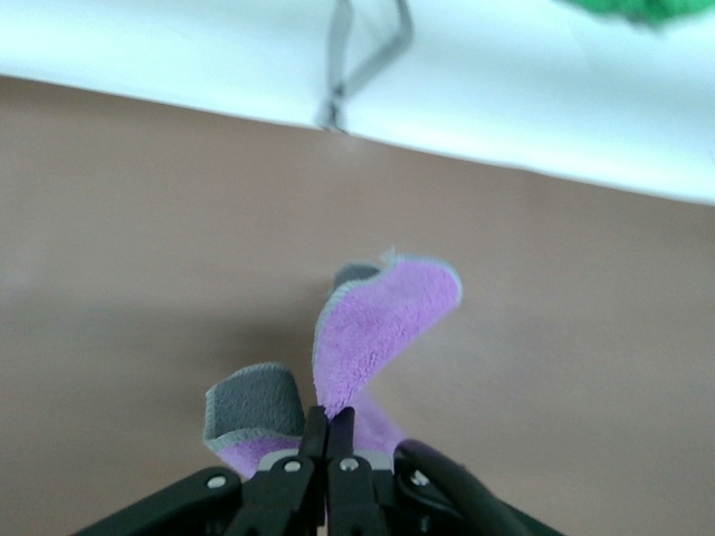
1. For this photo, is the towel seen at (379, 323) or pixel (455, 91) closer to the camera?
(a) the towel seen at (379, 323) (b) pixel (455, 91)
a
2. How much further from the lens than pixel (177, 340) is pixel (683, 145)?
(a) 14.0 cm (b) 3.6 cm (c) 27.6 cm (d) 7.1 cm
d
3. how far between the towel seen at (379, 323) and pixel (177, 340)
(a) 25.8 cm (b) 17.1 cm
a
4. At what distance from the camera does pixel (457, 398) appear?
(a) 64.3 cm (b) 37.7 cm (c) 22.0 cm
b
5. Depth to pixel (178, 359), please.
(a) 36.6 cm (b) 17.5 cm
a
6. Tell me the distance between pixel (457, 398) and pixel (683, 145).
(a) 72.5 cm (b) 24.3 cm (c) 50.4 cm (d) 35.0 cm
d
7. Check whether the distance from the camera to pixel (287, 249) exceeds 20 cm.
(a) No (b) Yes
b
